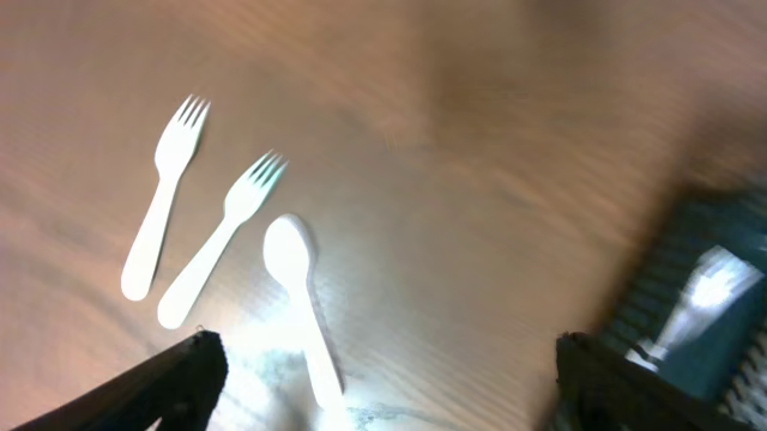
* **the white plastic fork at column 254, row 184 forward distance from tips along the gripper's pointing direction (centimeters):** 21.9
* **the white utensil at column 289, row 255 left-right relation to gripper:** left
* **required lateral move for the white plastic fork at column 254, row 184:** left
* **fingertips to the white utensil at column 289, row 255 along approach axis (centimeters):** 19.7
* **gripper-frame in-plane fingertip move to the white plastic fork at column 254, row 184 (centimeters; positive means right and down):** [-10.5, 4.2]
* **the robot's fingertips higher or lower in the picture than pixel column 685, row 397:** higher
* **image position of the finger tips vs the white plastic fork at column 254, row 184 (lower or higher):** lower
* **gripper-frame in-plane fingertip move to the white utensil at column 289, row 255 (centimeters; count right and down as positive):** [-7.8, 9.5]
